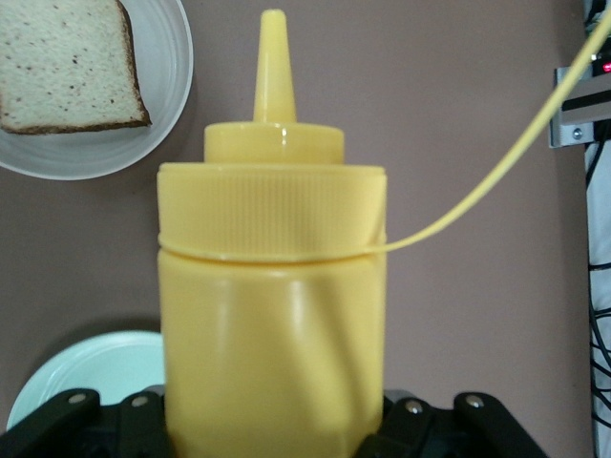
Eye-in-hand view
Is the yellow squeeze bottle at (272, 315) nearer to the camera than the spot at (521, 43), or the other way round?
Answer: The yellow squeeze bottle at (272, 315)
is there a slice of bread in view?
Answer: yes, there's a slice of bread in the top left.
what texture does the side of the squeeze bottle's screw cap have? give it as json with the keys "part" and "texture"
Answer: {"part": "screw cap", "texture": "fine vertical ridges"}
Which of the spot at (230, 127) and the spot at (572, 198) is at the front, depth-wise?
Answer: The spot at (230, 127)
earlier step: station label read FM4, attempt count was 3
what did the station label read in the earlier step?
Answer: the station label read FM4.
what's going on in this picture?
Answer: a yellow squeeze bottle is held up close between black gripper fingers, above a brownish surface with a plate of bread and a pale teal round item on it.
How far does the camera sit from the spot at (191, 394), in cm?
Answer: 8.7 cm
